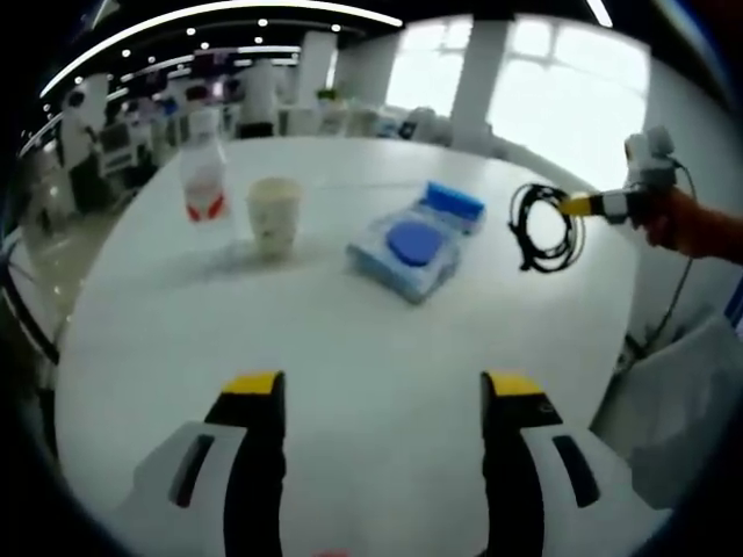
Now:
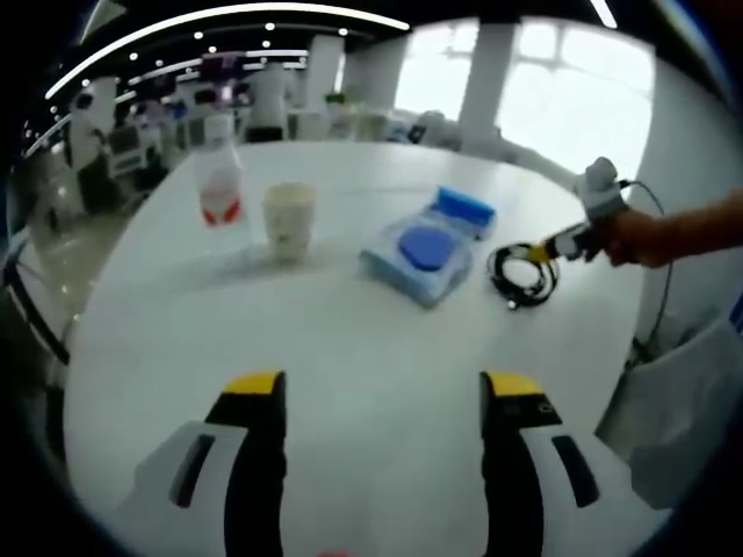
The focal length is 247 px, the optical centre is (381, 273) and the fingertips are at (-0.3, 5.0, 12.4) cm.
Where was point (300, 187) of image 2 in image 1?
[284, 182]
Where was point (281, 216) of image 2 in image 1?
[266, 211]
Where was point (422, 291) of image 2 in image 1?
[409, 287]
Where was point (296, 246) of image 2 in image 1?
[281, 241]
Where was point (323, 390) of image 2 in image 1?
[312, 387]
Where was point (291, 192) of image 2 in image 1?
[276, 187]
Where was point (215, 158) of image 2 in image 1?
[200, 153]
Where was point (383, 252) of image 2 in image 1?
[370, 247]
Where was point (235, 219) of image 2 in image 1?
[219, 215]
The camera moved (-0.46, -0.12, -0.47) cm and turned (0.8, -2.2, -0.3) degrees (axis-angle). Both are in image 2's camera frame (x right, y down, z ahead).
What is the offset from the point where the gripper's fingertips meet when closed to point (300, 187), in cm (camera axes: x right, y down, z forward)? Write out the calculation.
Match in image 1: (284, 182)
Lens distortion: small
Without the rotation = (284, 182) rotated by (-0.8, 2.2, 0.3) degrees = (296, 187)
Disparity in x = 296 - 300 = -4 px, too small to triangulate
Depth by eye ~ 27.7 cm
Right of the camera ~ -9.9 cm
Down from the camera ~ -10.4 cm
From the fingertips = (right, down, depth) - fingertips = (-9.9, -10.4, 27.7) - (-0.3, 5.0, 12.4) = (-9.6, -15.4, 15.3) cm
Between the fingers? no
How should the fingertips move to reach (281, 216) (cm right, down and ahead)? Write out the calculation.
Match in image 1: (266, 211)
Lens distortion: small
Without the rotation = (266, 211) rotated by (-0.8, 2.2, 0.3) degrees = (278, 215)
Disparity in x = 278 - 281 = -3 px, too small to triangulate
Depth by eye ~ 24.3 cm
Right of the camera ~ -10.6 cm
Down from the camera ~ -6.0 cm
From the fingertips = (right, down, depth) - fingertips = (-10.6, -6.0, 24.3) - (-0.3, 5.0, 12.4) = (-10.3, -11.0, 11.9) cm
Between the fingers? no
